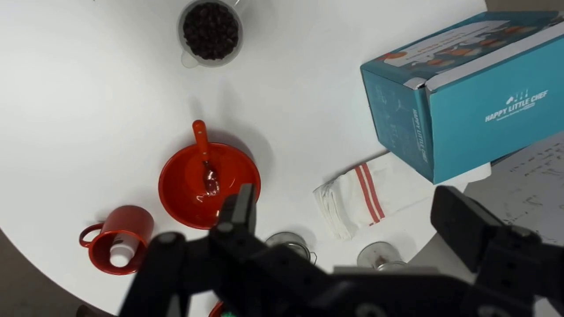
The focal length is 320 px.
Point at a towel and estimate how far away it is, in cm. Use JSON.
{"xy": [382, 186], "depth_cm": 64.6}
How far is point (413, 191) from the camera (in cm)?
67.0
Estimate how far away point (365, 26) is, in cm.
51.4
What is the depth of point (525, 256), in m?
0.097
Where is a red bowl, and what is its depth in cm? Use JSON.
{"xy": [192, 207], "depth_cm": 56.6}
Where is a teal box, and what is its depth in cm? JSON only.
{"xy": [465, 89], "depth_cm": 37.9}
